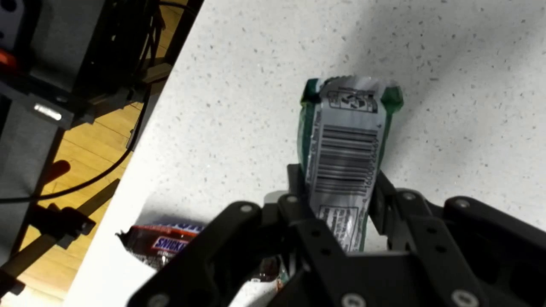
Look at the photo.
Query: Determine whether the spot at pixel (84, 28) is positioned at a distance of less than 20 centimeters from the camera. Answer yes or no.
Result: No.
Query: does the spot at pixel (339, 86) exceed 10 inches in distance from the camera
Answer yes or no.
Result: No.
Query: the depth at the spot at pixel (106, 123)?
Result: 110.1 centimeters.
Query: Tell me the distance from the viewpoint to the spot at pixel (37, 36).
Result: 25.0 centimeters.
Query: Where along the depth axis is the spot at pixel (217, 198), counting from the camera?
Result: 24.1 centimeters.
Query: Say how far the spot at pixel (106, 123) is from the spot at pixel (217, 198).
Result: 103.1 centimeters.
